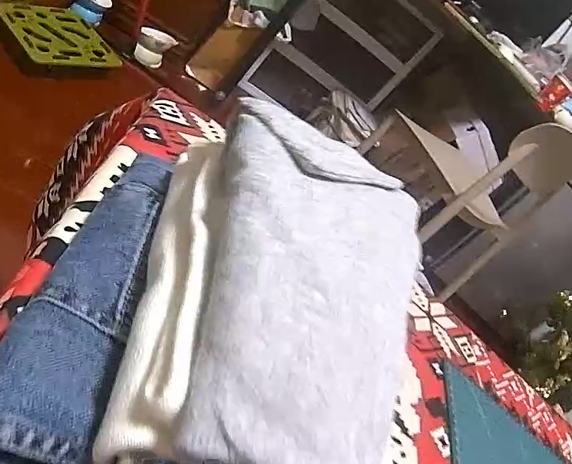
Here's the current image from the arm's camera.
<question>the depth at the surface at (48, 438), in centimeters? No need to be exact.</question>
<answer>18 cm from the camera.</answer>
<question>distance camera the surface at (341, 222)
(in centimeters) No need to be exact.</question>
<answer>Estimated at 28 cm.</answer>
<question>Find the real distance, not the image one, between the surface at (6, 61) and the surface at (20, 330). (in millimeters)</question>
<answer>Around 1264 mm, point to point.</answer>
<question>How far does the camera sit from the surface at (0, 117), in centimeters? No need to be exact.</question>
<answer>It's 109 cm away.</answer>
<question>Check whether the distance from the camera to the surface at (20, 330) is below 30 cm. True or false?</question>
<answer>true</answer>
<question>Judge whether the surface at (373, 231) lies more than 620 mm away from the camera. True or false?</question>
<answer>false</answer>
